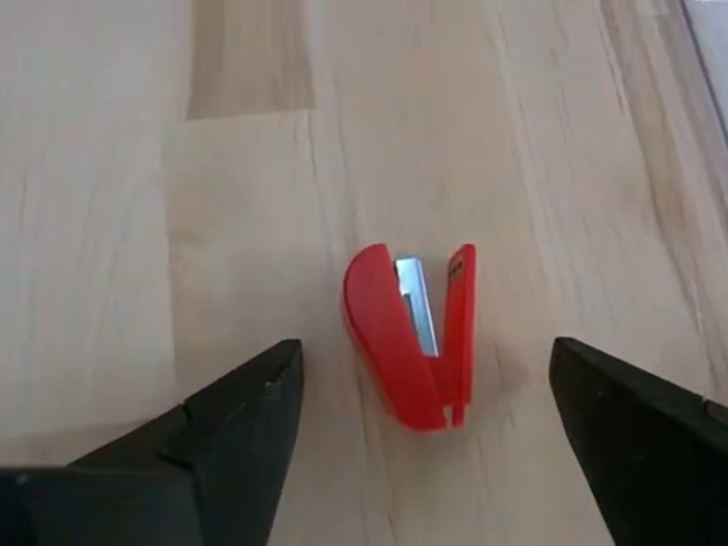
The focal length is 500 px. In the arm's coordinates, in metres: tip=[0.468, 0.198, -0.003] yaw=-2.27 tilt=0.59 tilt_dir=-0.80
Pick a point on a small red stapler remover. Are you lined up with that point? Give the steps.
Small red stapler remover: pixel (420, 376)
Spot straight below the gripper: (430, 359)
Gap right in the picture ≈ -0.004 m
Gap up in the picture ≈ -0.005 m
Picture right, in the arm's axes = (cos(yaw), sin(yaw)) = (cos(-2.27), sin(-2.27)) = (-0.644, -0.765)
Picture up, in the arm's axes = (-sin(yaw), cos(yaw)) = (0.765, -0.644)
Move = gap right × picture right + gap up × picture up = -0.004 × (-0.644, -0.765) + (-0.005) × (0.765, -0.644) = (-0.001, 0.006) m
Goal = tip + move = (0.468, 0.198) + (-0.001, 0.006) = (0.467, 0.204) m
Distance to move = √((-0.001)² + 0.006²) = 0.006 m
Lined up (within 0.02 m)? 0.006 < 0.02, so yes
